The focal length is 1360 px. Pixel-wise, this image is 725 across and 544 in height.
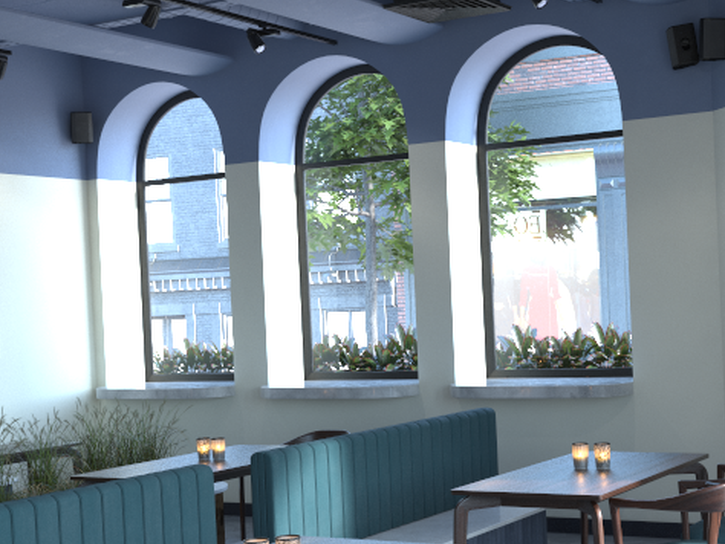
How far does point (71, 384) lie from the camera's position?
35.6 feet

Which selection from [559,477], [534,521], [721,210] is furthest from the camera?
[721,210]

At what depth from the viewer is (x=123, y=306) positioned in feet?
37.0

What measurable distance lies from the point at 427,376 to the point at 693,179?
2.32 metres

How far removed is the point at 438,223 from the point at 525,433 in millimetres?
1569

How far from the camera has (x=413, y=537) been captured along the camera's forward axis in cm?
645

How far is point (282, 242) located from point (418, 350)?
5.17 feet

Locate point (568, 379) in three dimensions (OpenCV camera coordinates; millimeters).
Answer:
(1402, 735, 9177)

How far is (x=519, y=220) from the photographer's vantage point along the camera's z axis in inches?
380

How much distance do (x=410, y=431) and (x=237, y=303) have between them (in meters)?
3.67

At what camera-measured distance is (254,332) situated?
10255mm

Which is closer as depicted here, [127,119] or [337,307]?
[337,307]

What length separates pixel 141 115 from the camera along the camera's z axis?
11290 mm

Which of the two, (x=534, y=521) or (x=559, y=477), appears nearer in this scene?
(x=559, y=477)

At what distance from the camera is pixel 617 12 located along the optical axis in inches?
343

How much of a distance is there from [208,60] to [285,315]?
6.55 ft

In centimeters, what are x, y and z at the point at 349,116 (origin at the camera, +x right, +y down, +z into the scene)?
(-10, -118, 1039)

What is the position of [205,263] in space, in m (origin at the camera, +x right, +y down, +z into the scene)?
(-1.28, -0.07, 11.13)

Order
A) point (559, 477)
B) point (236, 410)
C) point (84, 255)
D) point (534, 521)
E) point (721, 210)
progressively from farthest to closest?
1. point (84, 255)
2. point (236, 410)
3. point (721, 210)
4. point (534, 521)
5. point (559, 477)

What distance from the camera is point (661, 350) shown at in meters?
8.57

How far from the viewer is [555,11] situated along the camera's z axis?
8.95 m

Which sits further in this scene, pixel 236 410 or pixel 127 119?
pixel 127 119

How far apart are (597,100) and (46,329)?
15.1 feet
